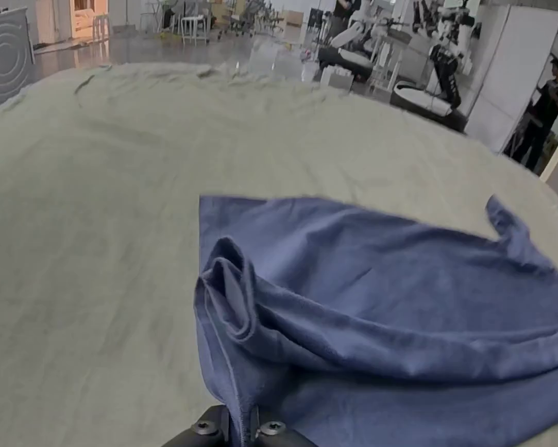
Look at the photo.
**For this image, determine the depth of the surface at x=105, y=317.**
Depth: 7.3 inches.

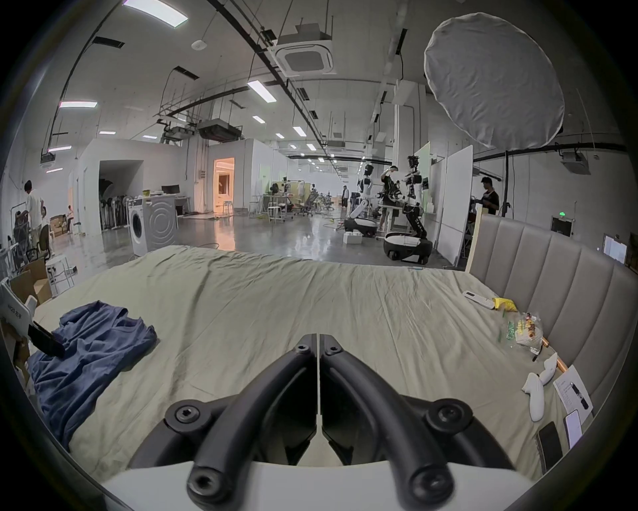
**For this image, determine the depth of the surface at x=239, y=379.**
Depth: 11.3 inches.

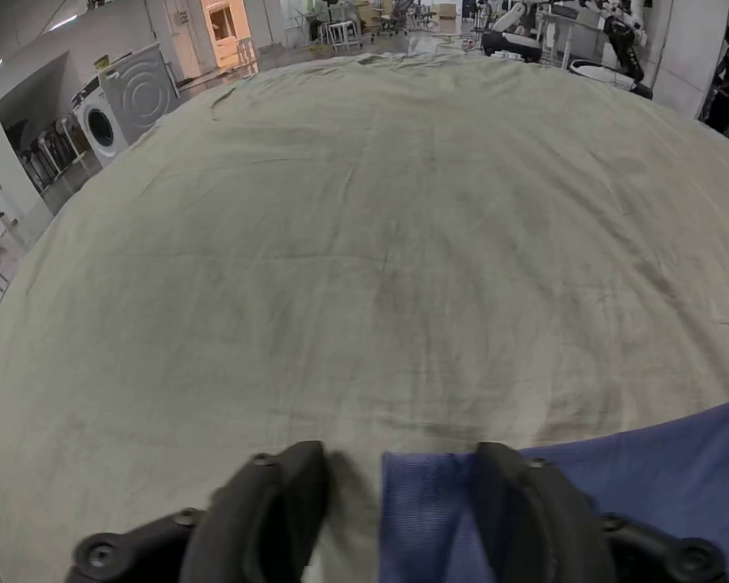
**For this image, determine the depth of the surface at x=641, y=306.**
Depth: 4.6 inches.

